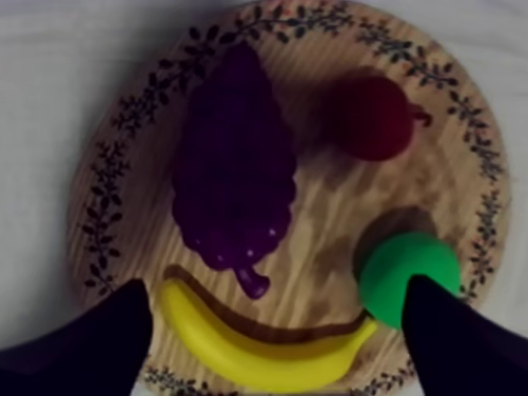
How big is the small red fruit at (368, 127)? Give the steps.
Actual size: about 4.5 cm
Edge pixels: (367, 76), (370, 160)
Apparent size = sqrt((370 - 367)^2 + (160 - 76)^2) = 84 px
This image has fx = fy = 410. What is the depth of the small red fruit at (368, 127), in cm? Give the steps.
Distance from the camera = focal length * actual size / apparent size = 410 * 4.5 / 84 = 22.0 cm
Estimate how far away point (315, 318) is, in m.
0.273
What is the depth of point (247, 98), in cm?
18.8
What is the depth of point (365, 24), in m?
0.220
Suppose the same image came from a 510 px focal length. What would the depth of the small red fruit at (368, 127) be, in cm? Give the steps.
Distance from the camera = focal length * actual size / apparent size = 510 * 4.5 / 84 = 27.3 cm
